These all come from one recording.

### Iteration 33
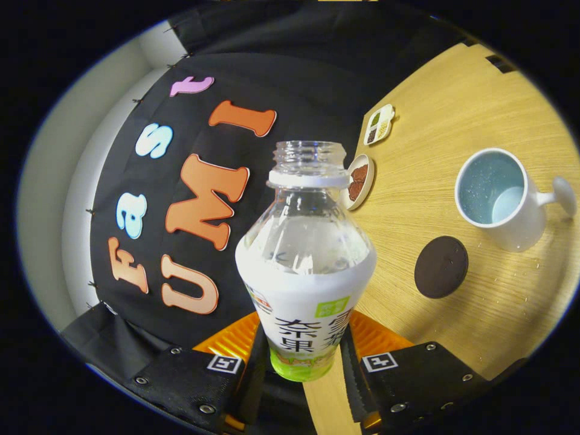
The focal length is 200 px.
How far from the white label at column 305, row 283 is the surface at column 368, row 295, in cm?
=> 43.4
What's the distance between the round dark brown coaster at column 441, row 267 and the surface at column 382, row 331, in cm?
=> 25.1
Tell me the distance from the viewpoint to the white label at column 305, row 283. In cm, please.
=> 6.7

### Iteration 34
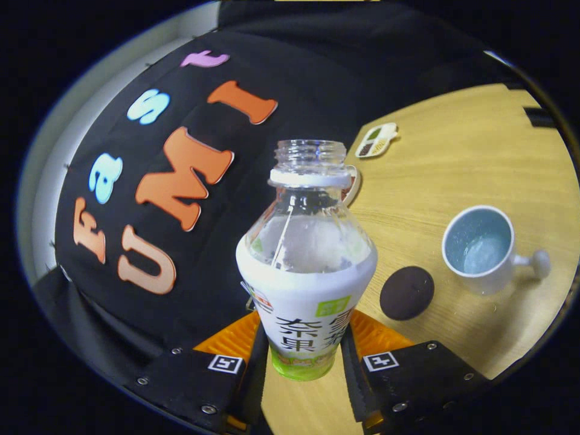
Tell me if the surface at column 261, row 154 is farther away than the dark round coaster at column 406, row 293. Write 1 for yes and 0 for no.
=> 1
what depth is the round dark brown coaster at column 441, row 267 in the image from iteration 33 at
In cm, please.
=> 25.1
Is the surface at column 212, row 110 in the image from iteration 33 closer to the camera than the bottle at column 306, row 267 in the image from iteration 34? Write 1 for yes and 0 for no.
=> 0
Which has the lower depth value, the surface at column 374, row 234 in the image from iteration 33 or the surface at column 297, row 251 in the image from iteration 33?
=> surface at column 297, row 251 in the image from iteration 33
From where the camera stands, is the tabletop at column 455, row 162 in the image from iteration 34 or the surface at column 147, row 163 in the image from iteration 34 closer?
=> tabletop at column 455, row 162 in the image from iteration 34
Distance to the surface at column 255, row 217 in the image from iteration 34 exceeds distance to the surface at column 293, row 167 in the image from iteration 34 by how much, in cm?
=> 64.9
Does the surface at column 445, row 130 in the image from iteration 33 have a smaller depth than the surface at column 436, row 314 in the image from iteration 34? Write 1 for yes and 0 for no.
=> 0
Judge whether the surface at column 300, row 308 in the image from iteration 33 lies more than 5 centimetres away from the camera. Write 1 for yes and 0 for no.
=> 1
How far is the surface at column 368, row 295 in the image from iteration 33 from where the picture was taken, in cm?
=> 41.3
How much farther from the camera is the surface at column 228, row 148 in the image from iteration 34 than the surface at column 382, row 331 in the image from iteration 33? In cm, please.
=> 59.3
